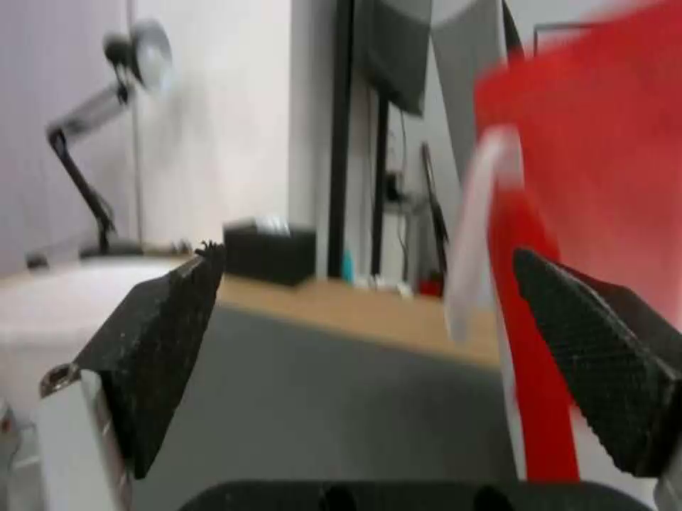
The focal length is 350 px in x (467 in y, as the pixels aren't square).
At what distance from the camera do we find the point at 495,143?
0.232 meters

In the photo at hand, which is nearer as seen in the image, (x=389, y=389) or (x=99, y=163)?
(x=389, y=389)

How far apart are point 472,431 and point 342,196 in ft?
2.273

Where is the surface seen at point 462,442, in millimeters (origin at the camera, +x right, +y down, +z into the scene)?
(136, 162, 393)

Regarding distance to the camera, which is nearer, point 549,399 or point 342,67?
point 549,399

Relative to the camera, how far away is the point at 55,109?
1.132 meters

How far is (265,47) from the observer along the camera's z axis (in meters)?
0.902

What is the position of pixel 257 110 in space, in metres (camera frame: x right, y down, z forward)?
(-0.231, -0.290, 0.932)

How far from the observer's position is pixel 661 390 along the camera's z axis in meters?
0.070

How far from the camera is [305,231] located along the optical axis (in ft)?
2.870

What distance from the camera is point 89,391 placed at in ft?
0.218

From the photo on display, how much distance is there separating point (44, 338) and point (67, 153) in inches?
31.25

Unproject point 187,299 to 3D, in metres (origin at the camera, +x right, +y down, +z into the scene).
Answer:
(-0.045, 0.010, 0.098)

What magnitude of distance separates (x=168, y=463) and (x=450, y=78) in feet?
5.851

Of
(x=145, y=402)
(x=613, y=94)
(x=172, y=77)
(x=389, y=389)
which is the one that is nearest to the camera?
(x=145, y=402)

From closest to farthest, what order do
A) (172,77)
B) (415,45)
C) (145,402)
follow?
(145,402) < (172,77) < (415,45)

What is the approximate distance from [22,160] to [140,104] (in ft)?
1.548

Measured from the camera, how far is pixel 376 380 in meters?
0.494

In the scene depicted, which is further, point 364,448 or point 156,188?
point 156,188

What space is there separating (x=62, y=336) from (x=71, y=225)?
1079 mm

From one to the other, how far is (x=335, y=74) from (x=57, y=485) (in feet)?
3.219

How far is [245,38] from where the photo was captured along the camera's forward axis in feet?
3.011

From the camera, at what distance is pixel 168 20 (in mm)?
990
